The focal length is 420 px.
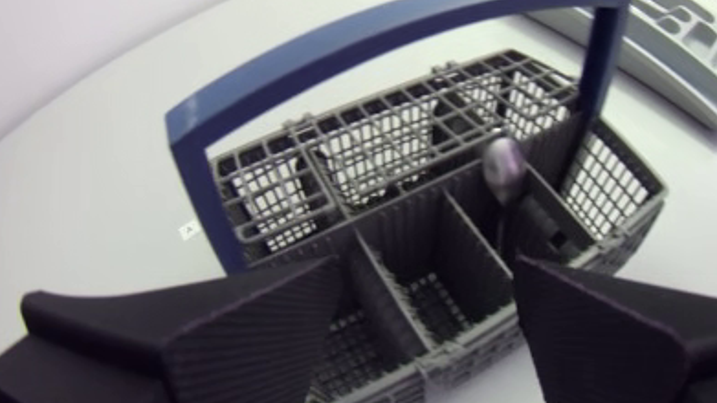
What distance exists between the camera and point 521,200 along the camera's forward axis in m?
0.22

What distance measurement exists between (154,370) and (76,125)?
543mm

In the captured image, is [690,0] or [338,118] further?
[690,0]

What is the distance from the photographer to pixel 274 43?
49.6cm

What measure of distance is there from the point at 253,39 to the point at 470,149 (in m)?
0.39

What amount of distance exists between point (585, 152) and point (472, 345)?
15.4cm

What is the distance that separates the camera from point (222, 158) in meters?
0.22

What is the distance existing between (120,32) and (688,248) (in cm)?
76.2

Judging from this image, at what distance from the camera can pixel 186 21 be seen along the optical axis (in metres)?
0.56

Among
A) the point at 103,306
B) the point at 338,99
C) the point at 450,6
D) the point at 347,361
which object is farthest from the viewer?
the point at 338,99

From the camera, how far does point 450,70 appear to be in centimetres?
24.9

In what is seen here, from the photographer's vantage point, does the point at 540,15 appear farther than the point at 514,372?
Yes

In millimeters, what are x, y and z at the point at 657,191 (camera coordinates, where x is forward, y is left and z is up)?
(188, -165, 2)

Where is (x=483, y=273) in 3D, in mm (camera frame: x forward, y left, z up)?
(218, -67, -41)

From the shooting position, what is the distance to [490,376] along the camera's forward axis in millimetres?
252

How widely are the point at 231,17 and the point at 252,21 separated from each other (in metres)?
0.04

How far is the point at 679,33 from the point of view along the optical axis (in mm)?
394

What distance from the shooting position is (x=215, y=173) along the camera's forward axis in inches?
8.40

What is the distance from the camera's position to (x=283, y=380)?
0.08m

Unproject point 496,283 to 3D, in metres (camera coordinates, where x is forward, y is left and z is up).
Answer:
(0.207, -0.071, -0.044)

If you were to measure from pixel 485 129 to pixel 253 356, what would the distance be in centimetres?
19.4

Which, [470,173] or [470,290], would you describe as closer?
[470,173]

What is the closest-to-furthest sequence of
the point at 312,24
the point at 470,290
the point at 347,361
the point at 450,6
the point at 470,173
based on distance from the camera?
the point at 450,6 → the point at 470,173 → the point at 470,290 → the point at 347,361 → the point at 312,24
